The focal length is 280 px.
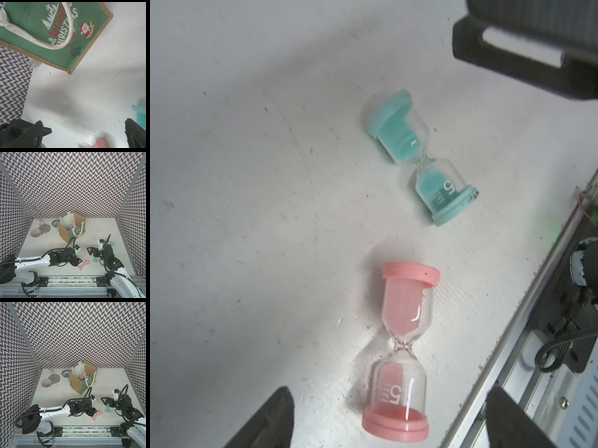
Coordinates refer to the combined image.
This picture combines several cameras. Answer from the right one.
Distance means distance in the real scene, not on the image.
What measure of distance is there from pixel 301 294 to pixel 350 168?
0.354ft

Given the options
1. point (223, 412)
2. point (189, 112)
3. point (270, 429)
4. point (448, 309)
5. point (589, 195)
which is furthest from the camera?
point (589, 195)

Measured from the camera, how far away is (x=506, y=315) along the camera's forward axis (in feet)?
0.88

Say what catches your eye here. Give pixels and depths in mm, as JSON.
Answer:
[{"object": "pink hourglass", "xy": [402, 353], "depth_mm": 197}]

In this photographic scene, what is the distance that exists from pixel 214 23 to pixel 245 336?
0.24 m

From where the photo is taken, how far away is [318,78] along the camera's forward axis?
0.836ft

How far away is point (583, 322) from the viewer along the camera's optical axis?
27.0 cm

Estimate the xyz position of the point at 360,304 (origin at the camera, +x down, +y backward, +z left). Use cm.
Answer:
(6.0, -21.7, 1.1)

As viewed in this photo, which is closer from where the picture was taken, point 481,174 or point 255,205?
point 255,205

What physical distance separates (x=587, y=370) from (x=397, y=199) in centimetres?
25.6

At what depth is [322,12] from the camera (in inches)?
10.85

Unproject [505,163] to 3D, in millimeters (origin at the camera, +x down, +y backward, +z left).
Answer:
(-64, -320, -149)

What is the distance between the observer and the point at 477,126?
31.8cm

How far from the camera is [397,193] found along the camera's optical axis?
254mm

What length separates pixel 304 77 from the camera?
0.818 feet

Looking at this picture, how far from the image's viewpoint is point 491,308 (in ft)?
0.86

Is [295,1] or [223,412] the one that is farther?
[295,1]

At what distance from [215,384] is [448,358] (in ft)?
0.57
